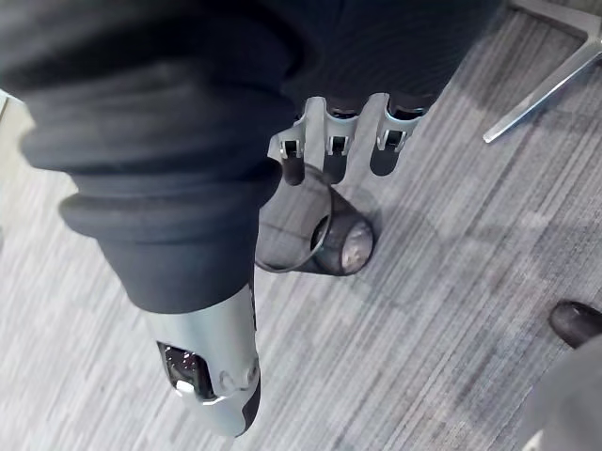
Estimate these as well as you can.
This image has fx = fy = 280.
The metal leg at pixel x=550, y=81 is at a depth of 53.2 cm.
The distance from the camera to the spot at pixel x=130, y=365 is 122.8 cm.
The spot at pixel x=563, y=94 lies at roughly 57.1 cm from the camera.
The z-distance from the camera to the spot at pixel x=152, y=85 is 4.0 cm.
